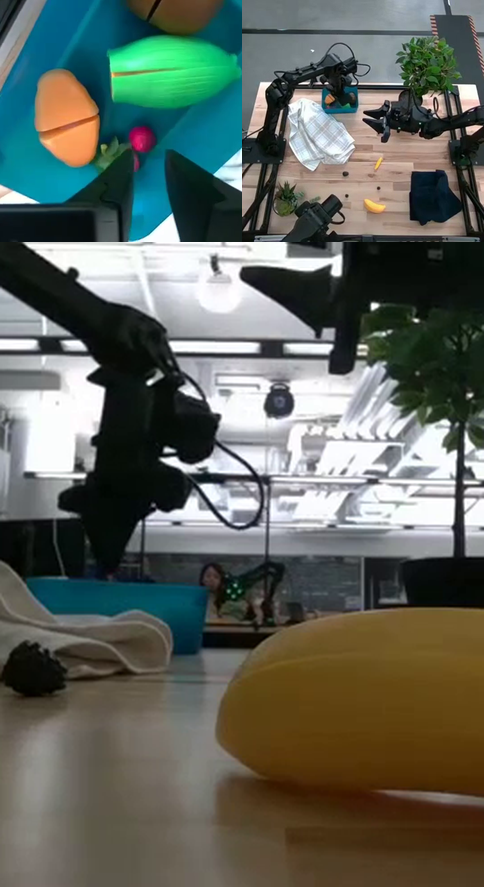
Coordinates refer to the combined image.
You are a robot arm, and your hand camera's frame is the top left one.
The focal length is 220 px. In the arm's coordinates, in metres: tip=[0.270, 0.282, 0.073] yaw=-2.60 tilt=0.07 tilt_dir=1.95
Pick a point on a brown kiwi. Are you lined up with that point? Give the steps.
Brown kiwi: pixel (172, 13)
Where the gripper would land: (146, 105)
Offset right in the image ~ 0.011 m
Offset up in the image ~ 0.068 m
Image right, in the arm's axes = (cos(yaw), sin(yaw)) = (cos(-2.60), sin(-2.60)) = (-0.857, -0.516)
Image up, in the arm's axes = (-sin(yaw), cos(yaw)) = (0.516, -0.857)
Move = offset right * image right + offset up * image up = 0.011 * (-0.857, -0.516) + 0.068 * (0.516, -0.857) = (0.026, -0.064) m
New position = tip + move = (0.270, 0.282) + (0.026, -0.064) = (0.296, 0.218) m
Distance to move = sqrt(0.026**2 + (-0.064)**2) = 0.069 m
Lined up (within 0.02 m)? 0.069 >= 0.02, so no
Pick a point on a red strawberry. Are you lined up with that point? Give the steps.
Red strawberry: pixel (142, 137)
Where the gripper would land: (146, 105)
Offset right in the image ~ -0.004 m
Offset up in the image ~ -0.023 m
Image right, in the arm's axes = (cos(yaw), sin(yaw)) = (cos(-2.60), sin(-2.60)) = (-0.857, -0.516)
Image up, in the arm's axes = (-sin(yaw), cos(yaw)) = (0.516, -0.857)
Move = offset right * image right + offset up * image up = -0.004 * (-0.857, -0.516) + (-0.023) * (0.516, -0.857) = (-0.008, 0.022) m
New position = tip + move = (0.270, 0.282) + (-0.008, 0.022) = (0.262, 0.304) m
Distance to move = sqrt((-0.008)**2 + 0.022**2) = 0.023 m
Lined up (within 0.02 m)? 0.023 >= 0.02, so no
